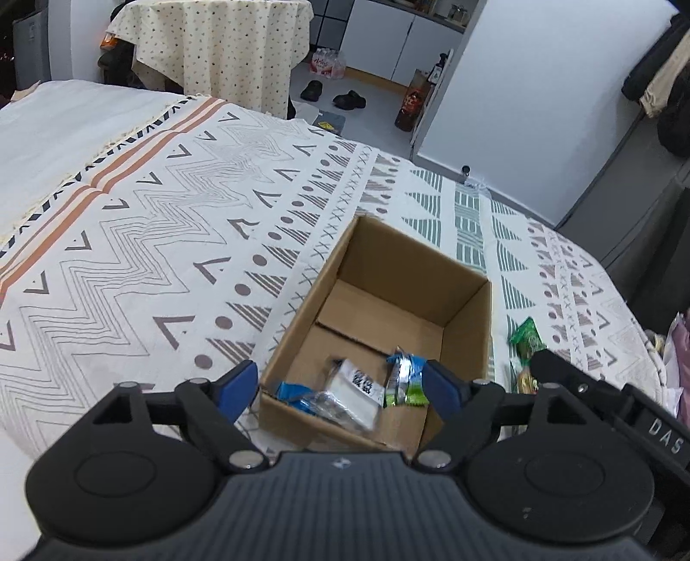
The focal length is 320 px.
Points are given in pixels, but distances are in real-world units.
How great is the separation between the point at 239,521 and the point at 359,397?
221 millimetres

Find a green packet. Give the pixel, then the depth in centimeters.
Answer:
(528, 337), 37.2 centimeters

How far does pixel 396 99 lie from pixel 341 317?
2350 mm

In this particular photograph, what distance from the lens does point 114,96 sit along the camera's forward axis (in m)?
0.555

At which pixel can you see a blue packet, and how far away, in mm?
(293, 393), 260 mm

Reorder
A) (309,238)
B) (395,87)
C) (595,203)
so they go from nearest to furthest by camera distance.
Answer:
(309,238) → (595,203) → (395,87)

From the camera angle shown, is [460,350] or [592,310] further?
[592,310]

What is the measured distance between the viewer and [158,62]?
0.563 metres

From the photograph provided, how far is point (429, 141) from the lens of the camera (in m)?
1.431

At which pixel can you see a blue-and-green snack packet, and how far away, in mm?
(403, 380), 294 mm

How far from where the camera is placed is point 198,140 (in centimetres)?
50.5

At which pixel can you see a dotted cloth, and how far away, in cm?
(220, 48), 58.6 cm

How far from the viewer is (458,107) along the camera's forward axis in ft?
4.094

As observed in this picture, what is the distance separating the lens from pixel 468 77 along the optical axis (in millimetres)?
1122

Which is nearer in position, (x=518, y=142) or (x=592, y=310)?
(x=592, y=310)

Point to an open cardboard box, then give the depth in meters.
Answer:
(468,311), 0.318 meters

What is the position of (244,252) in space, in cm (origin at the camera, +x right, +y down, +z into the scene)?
(-11.4, -4.3, 37.1)

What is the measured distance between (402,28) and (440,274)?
2.521 m

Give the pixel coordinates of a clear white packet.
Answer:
[352, 389]

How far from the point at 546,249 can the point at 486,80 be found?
3.369 feet

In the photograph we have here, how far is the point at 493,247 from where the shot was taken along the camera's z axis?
51.7 cm

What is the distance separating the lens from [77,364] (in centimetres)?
22.9

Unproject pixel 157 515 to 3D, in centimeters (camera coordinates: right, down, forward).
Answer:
(-3.2, 4.0, 3.8)
